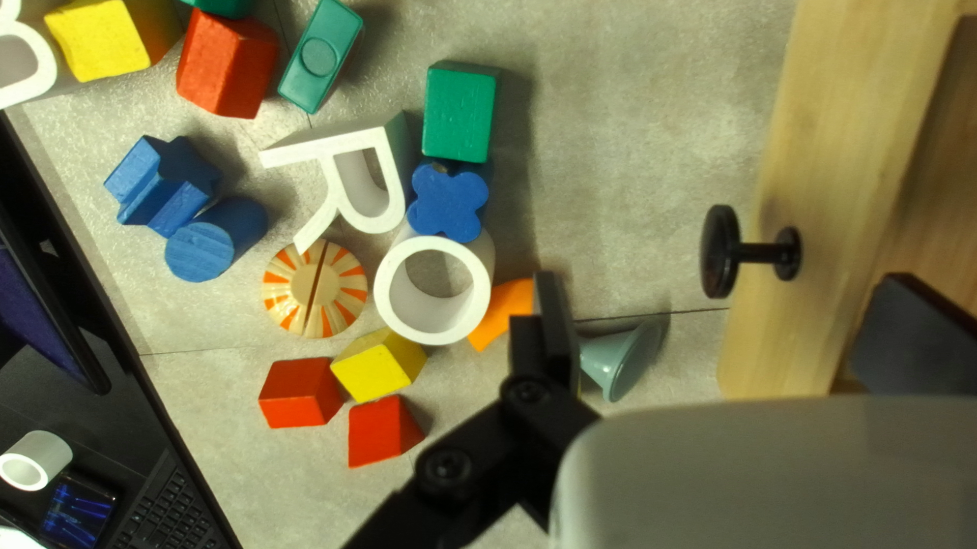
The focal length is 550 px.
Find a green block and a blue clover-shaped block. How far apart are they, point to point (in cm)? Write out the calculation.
Green block: at (459, 101), depth ≈ 24.7 cm
Blue clover-shaped block: at (449, 182), depth ≈ 25.7 cm
Difference across the image ≈ 3.5 cm
Depth difference = 25.7 - 24.7 = 1.0 cm
Distance = √(difference across the image² + depth difference²) = √(3.5² + 1.0²) = 3.6 cm
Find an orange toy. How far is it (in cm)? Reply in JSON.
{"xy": [229, 56], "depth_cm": 24.2}
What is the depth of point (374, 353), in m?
0.315
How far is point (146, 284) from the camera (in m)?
0.348
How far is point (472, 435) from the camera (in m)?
0.103
